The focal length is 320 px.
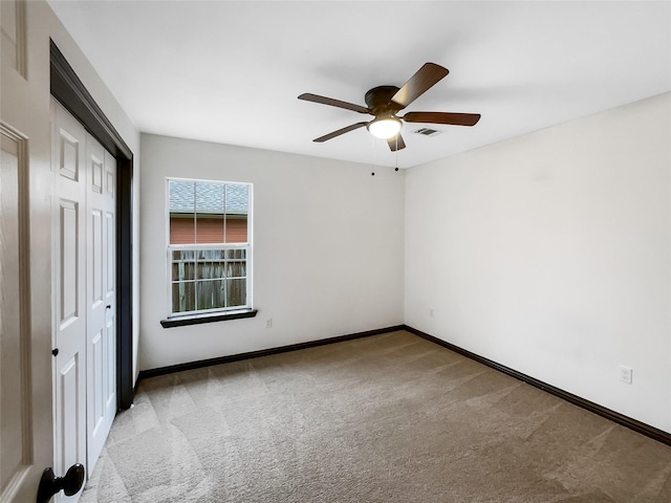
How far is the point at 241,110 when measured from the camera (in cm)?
257

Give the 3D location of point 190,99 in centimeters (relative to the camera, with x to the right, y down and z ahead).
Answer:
(-109, -115, 237)

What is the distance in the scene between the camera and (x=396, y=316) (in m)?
4.80

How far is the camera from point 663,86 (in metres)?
2.16

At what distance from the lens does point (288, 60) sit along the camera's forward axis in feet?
6.09

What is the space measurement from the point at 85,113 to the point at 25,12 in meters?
1.27

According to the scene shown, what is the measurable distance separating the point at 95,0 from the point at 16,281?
58.5 inches

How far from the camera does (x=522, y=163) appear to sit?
3180 millimetres

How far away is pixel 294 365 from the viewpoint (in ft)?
11.7

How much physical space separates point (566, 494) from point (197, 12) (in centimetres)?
322

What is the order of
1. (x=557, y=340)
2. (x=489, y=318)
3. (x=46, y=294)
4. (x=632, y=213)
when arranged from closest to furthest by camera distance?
1. (x=46, y=294)
2. (x=632, y=213)
3. (x=557, y=340)
4. (x=489, y=318)

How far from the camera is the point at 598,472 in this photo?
1.99 metres

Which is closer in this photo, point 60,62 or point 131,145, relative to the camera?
point 60,62

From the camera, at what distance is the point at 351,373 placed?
338 cm

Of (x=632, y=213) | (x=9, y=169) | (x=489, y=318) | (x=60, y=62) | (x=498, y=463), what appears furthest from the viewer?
(x=489, y=318)

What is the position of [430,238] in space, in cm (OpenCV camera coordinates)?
(131, -18, 436)

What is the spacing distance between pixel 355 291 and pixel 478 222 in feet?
5.95

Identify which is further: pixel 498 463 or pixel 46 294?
pixel 498 463

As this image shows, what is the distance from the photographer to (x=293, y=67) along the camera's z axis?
1.93 m

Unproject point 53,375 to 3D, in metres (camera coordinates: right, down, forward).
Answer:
(-1.27, 0.56, 1.42)

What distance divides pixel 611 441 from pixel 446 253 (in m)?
2.34

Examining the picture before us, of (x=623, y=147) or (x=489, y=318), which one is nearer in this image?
(x=623, y=147)

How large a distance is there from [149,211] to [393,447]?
3095 mm
